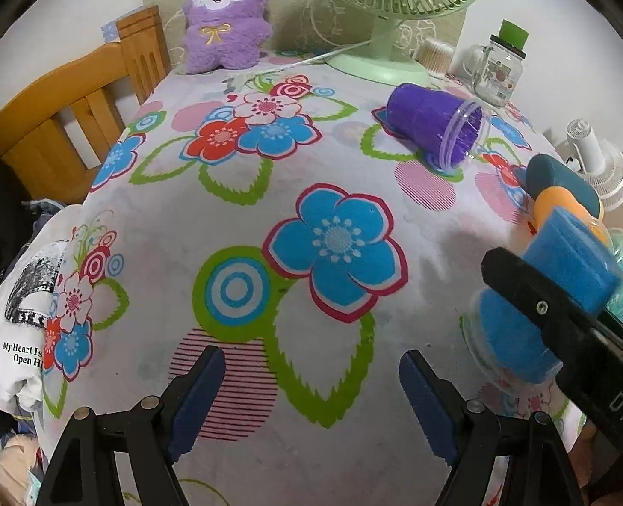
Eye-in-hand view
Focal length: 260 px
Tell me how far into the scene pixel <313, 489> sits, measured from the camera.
87 millimeters
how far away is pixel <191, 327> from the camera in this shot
126 millimeters
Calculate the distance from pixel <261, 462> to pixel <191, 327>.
79 millimeters
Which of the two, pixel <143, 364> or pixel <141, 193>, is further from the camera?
pixel <141, 193>
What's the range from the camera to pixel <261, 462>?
93 millimeters
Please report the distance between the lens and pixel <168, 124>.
231 millimeters
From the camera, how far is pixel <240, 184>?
181 millimeters
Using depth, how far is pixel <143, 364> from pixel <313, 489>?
110 millimeters
